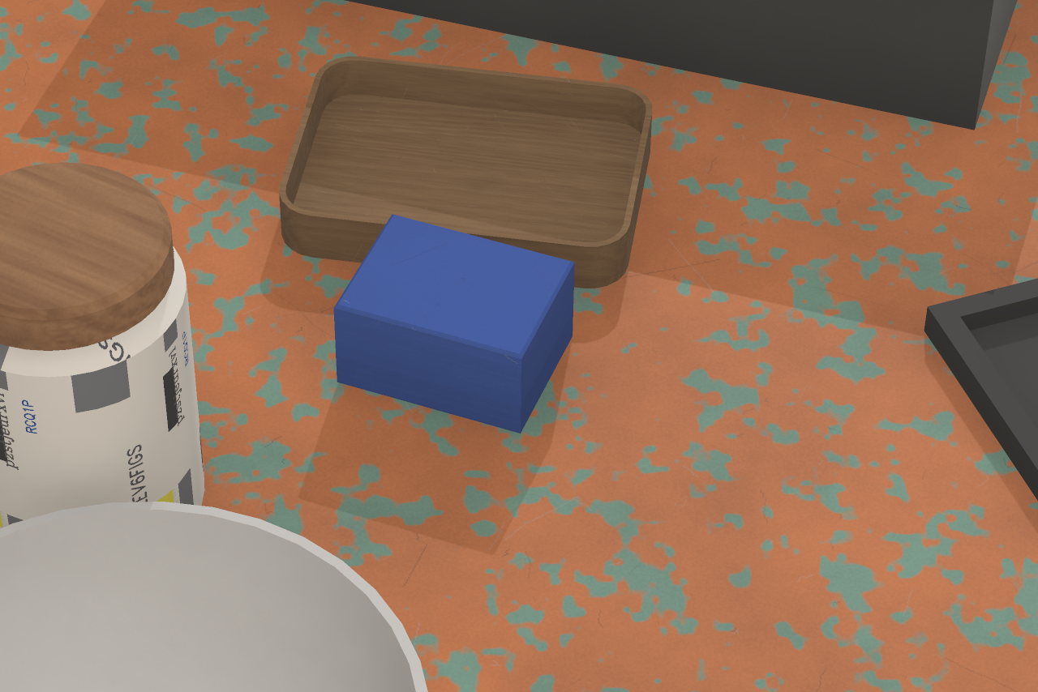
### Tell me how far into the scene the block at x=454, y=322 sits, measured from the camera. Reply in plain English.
Roughly 89.4 centimetres from the viewpoint.

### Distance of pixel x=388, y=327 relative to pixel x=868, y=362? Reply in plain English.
Roughly 14.9 centimetres.

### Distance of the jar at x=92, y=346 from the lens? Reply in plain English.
Approximately 80.4 centimetres.

